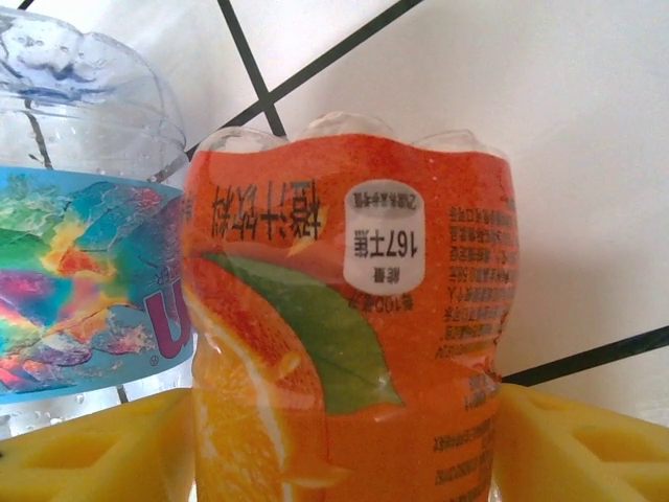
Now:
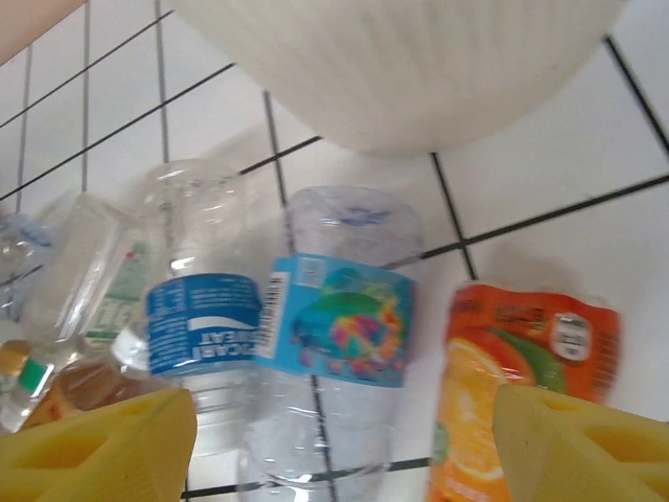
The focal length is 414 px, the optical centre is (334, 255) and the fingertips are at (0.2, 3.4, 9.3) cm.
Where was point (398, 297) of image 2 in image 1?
[86, 218]
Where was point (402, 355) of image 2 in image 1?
[138, 319]
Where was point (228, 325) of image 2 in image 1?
out of view
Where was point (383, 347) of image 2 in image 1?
[70, 321]
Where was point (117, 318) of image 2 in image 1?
out of view
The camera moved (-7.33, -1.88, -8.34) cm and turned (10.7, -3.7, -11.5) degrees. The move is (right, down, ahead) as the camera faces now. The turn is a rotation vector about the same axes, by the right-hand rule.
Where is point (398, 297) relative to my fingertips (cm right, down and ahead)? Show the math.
Match in image 1: (86, 218)
Lens distortion: small
Without the rotation = (86, 218) rotated by (-10.7, 3.7, 11.5) degrees = (127, 251)
Shift in x = 127 − 398 = -271 px
Pixels from centre = 127 − 334 = -207 px
Depth = (focal length × move right − pixels from centre × move ahead) / shift = (414 × (-7.33) − (-207) × (-8.34)) / (-271) = (-3034.62 − 1726.38) / (-271) = -4761 / (-271) = 17.6 cm
Right of the camera = (x − centre x) × depth / focal length = (398 − 334) × 17.6 / 414 = 2.7 cm
Down from the camera = (y − centre y) × depth / focal length = (297 − 255) × 17.6 / 414 = 1.8 cm
Offset = (right, down, depth) − fingertips = (2.7, 1.8, 17.6) − (0.2, 3.4, 9.3) = (2.5, -1.6, 8.3) cm
If I closed now, would that point be between the fingertips? no
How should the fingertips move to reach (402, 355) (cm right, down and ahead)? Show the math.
Match in image 1: (138, 319)
Lens distortion: small
Without the rotation = (138, 319) rotated by (-10.7, 3.7, 11.5) degrees = (146, 359)
Shift in x = 146 − 402 = -256 px
Pixels from centre = 146 − 334 = -188 px
Depth = (focal length × move right − pixels from centre × move ahead) / shift = (414 × (-7.33) − (-188) × (-8.34)) / (-256) = (-3034.62 − 1567.92) / (-256) = -4602.54 / (-256) = 18.0 cm
Right of the camera = (x − centre x) × depth / focal length = (402 − 334) × 18.0 / 414 = 3.0 cm
Down from the camera = (y − centre y) × depth / focal length = (355 − 255) × 18.0 / 414 = 4.3 cm
Offset = (right, down, depth) − fingertips = (3.0, 4.3, 18.0) − (0.2, 3.4, 9.3) = (2.8, 0.9, 8.7) cm
If I closed now, would that point be between the fingertips? no
